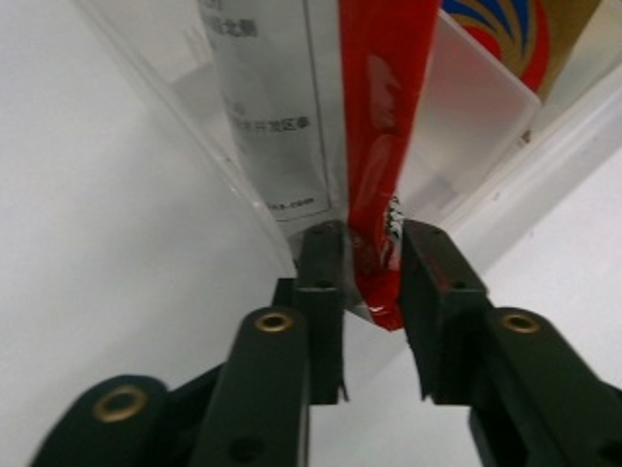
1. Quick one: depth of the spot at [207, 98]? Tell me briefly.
190 millimetres.
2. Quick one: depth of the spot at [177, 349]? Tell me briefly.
160 millimetres.
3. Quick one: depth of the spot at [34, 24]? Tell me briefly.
203 millimetres.
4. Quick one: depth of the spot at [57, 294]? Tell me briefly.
165 millimetres.
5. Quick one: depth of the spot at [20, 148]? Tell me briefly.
183 millimetres.
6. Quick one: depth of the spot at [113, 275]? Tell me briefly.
168 millimetres.
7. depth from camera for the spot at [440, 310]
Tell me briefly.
76 millimetres.
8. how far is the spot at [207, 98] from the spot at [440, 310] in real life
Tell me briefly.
About 153 millimetres.
